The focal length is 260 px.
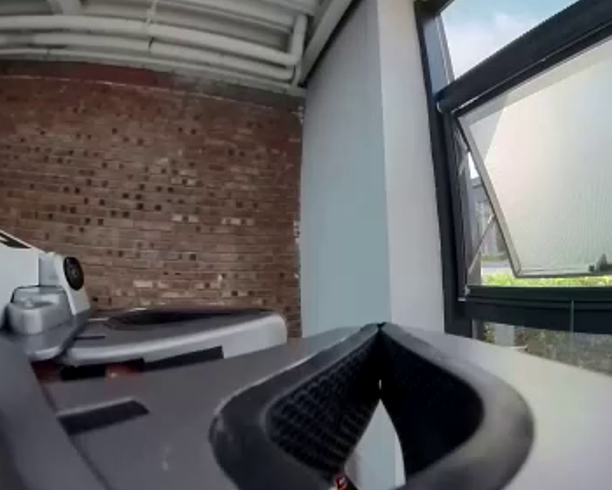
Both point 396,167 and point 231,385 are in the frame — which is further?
point 396,167

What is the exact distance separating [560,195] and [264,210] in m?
1.661

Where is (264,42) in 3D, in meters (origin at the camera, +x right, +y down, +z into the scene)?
(-0.394, -1.461, 1.669)

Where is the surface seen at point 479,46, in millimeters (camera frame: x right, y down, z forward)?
(695, -837, 747)

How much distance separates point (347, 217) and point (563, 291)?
855 mm

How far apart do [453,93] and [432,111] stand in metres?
0.122

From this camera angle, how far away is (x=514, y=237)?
904 mm

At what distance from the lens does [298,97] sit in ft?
6.302

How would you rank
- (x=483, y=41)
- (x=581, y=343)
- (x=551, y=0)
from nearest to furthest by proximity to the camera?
(x=551, y=0) → (x=581, y=343) → (x=483, y=41)

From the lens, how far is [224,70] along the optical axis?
1.626 metres

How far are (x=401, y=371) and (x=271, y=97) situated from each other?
213.6 centimetres

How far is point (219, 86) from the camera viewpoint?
5.756ft

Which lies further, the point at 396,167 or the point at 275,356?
the point at 396,167

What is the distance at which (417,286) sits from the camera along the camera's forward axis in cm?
86.4

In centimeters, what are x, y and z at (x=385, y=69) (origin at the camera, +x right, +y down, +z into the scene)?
(28.6, -69.9, 87.1)

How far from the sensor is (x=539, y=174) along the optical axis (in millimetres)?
696

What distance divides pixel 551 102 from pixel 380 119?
2.076 feet

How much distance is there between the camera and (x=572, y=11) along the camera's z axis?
1.000 ft

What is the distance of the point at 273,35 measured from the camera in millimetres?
1645

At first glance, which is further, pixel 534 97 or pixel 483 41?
pixel 483 41

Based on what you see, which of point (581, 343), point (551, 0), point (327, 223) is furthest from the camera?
point (327, 223)

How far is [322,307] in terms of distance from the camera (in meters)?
1.440

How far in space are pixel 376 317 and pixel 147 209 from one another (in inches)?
58.25
